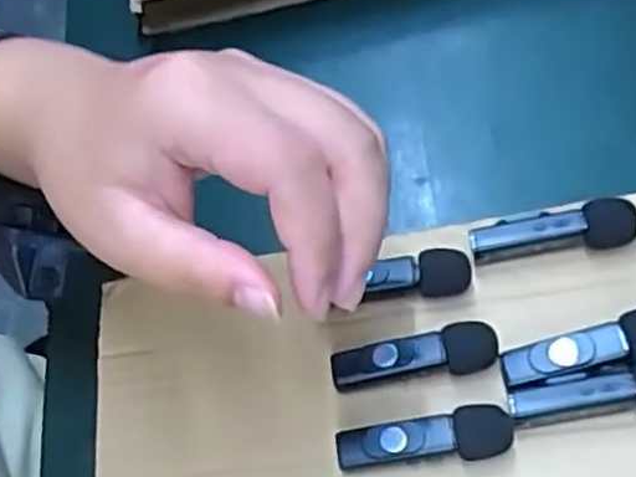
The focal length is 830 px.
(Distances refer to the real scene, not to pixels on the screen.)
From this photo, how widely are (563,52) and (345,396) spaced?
0.229m

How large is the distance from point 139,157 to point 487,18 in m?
0.296

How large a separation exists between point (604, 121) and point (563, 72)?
0.035m

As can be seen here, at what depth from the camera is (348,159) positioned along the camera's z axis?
0.772 feet

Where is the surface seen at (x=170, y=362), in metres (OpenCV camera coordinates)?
(-0.064, 0.054, 0.358)

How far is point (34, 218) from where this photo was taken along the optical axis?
0.336 meters

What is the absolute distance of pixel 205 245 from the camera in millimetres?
236

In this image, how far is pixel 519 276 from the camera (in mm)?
351

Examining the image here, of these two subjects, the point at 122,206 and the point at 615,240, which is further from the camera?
the point at 615,240

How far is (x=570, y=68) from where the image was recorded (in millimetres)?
448

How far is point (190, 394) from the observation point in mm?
349

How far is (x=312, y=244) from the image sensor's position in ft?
0.745

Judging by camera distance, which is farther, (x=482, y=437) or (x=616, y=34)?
(x=616, y=34)

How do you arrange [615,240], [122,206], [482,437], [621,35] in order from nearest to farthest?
[122,206] < [482,437] < [615,240] < [621,35]

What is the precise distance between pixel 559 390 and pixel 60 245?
20.2cm

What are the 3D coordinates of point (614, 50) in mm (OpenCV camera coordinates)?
(152, -96, 440)

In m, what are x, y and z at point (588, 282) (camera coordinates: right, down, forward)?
(0.109, 0.018, 0.343)

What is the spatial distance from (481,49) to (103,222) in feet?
0.948

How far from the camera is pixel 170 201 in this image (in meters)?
0.245

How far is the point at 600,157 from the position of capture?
432 millimetres

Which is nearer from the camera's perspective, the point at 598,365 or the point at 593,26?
the point at 598,365

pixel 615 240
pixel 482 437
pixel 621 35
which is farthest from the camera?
pixel 621 35

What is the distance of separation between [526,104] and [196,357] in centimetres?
22.7
